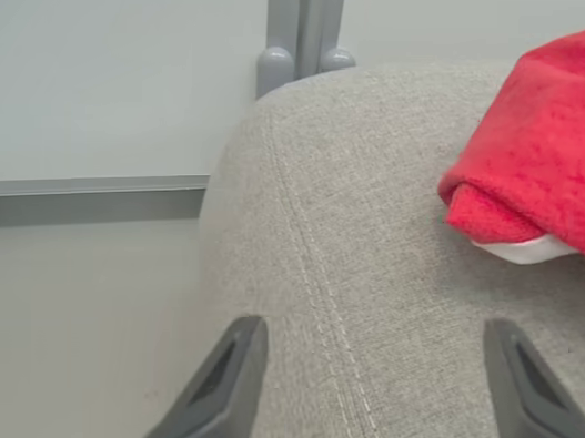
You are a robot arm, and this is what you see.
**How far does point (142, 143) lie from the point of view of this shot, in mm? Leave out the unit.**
648

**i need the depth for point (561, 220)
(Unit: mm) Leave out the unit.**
154

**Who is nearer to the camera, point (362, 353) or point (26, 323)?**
point (362, 353)

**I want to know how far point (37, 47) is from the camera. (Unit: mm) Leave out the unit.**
563

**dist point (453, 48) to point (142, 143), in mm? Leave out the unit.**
373

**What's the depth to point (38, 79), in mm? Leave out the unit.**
582

